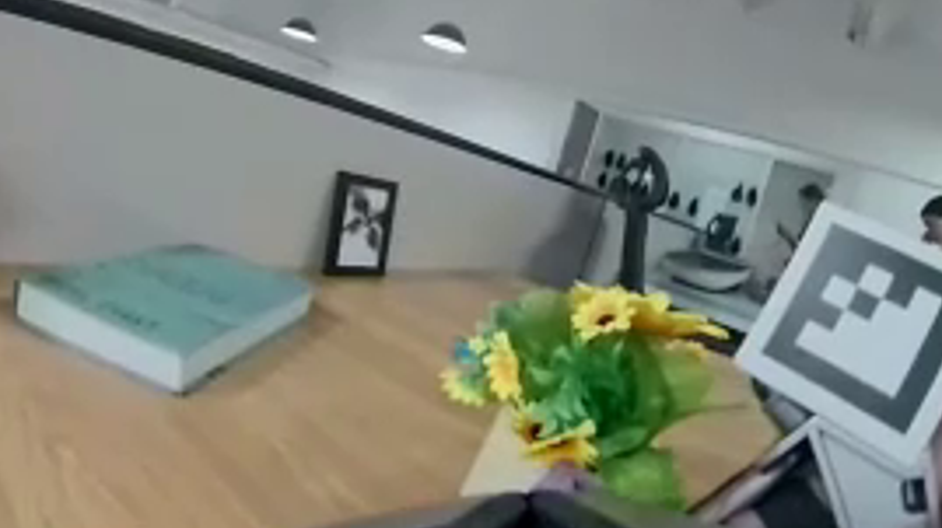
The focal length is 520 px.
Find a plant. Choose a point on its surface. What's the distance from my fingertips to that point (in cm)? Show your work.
Where the fingertips would meet: at (556, 480), depth ≈ 11.0 cm
Plant: at (586, 379), depth ≈ 26.0 cm
Forward = object depth - fingertip depth = 26.0 - 11.0 = 15.0 cm
Right of the fingertips ≈ 2.5 cm
Down from the fingertips ≈ 1.8 cm
Straight-line distance = sqrt(forward^2 + right^2 + down^2) = sqrt(15.0^2 + 2.5^2 + 1.8^2) = 15.3 cm
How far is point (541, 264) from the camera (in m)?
1.392
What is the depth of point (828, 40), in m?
4.890
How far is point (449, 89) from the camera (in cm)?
627.9
